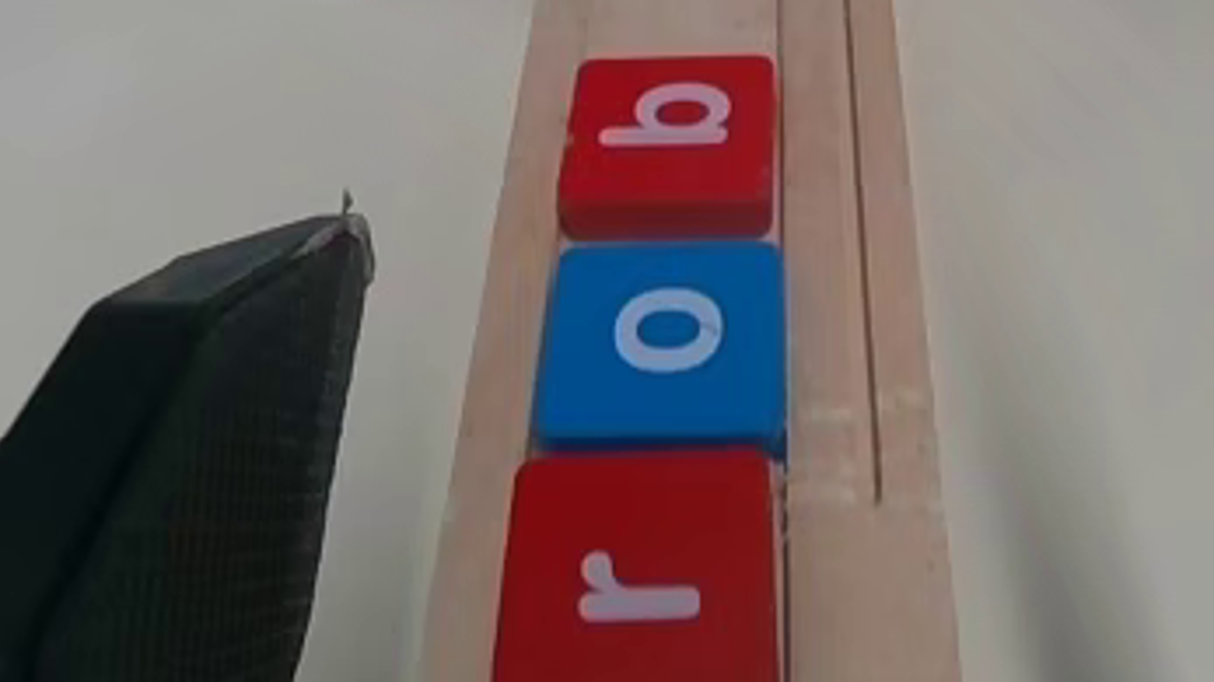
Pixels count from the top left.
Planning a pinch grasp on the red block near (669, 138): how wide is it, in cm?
2.9
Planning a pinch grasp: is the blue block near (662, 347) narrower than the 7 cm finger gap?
yes
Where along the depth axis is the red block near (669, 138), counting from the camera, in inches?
7.8
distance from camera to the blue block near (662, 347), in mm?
170
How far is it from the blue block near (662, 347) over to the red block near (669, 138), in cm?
3.8
